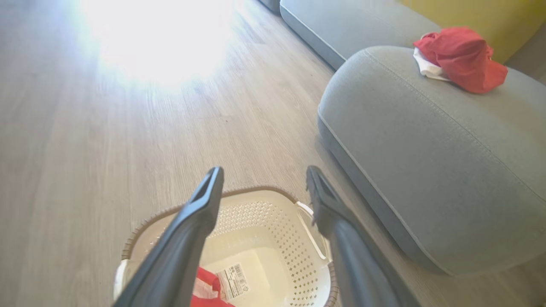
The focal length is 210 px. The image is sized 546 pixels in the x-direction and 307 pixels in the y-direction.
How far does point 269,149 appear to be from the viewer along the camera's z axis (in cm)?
68.7

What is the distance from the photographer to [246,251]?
0.455 meters

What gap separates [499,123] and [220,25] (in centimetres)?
135.0

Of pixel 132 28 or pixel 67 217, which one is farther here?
pixel 132 28

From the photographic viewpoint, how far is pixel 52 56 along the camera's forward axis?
0.733 m

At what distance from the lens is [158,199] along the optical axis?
49.7cm

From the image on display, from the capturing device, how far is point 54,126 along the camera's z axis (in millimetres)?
552

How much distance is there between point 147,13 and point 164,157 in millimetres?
1050

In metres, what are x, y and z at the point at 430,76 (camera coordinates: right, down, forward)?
(0.342, -0.150, 0.434)

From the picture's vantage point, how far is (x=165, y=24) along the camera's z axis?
110.8 centimetres

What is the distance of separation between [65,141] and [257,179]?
523mm

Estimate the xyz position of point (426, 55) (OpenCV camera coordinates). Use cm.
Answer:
(35.2, -20.5, 45.6)

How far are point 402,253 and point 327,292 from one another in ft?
1.158

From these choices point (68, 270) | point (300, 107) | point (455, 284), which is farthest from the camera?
point (300, 107)

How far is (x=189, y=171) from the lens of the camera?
566 mm

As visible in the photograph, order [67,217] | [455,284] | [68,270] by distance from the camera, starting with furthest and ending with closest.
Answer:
[455,284]
[67,217]
[68,270]

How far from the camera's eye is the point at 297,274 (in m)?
0.416

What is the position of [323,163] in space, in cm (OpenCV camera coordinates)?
(17.6, 5.9, 70.3)

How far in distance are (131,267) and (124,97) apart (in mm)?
598

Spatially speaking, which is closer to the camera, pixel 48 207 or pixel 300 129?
pixel 48 207

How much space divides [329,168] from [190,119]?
0.490 m

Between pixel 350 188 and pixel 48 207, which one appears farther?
pixel 350 188

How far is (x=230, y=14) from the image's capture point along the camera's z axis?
1.429 meters
